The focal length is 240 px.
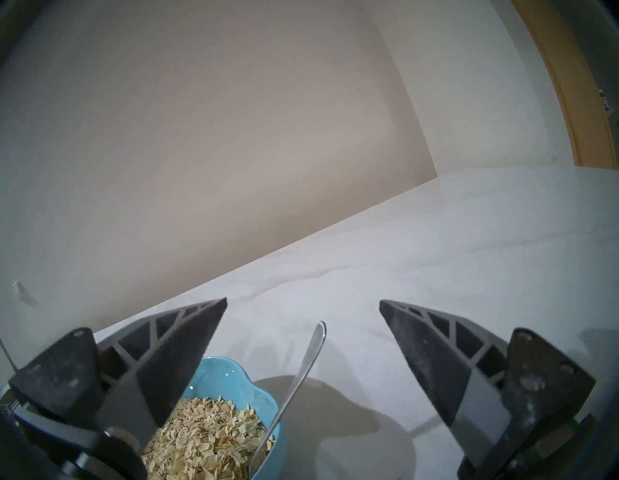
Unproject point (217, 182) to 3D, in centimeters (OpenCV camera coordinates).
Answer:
(-33.6, -21.3, 87.9)

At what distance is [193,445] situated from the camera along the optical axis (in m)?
0.16

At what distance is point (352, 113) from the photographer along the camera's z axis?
2.854 feet

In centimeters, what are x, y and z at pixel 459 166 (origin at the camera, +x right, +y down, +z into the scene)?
(56.4, -26.3, 80.6)

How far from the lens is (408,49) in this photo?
732 millimetres

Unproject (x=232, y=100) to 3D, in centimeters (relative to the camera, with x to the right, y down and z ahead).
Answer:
(-27.0, -50.5, 82.1)

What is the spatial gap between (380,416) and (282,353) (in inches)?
5.90

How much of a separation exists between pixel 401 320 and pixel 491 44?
0.79 m

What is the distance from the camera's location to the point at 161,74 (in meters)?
0.77

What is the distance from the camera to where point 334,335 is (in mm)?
274

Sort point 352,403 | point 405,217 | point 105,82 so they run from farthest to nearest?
point 105,82, point 405,217, point 352,403

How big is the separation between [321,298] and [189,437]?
24.9 centimetres

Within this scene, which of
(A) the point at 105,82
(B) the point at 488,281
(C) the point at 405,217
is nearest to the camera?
(B) the point at 488,281

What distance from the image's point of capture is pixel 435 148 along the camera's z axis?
0.88 m

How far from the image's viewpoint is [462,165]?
30.91 inches

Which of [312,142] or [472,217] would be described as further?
[312,142]

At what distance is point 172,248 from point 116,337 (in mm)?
976

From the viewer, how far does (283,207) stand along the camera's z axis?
0.93m

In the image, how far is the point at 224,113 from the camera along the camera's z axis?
829 mm

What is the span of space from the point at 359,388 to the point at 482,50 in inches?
32.32

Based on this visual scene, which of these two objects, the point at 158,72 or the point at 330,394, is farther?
the point at 158,72

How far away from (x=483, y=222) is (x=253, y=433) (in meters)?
0.43

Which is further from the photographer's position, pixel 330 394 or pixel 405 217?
pixel 405 217
